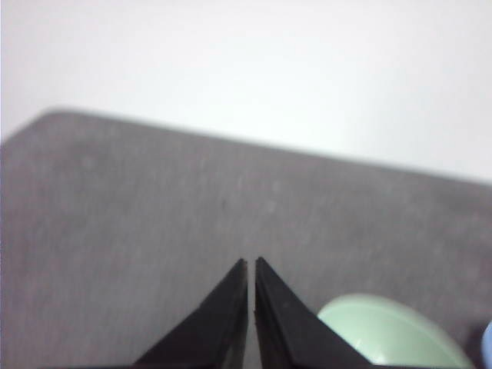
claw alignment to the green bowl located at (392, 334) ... 0.128 m right, 0.171 m down
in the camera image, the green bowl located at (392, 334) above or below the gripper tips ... below
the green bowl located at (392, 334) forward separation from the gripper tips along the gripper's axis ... 0.149 m
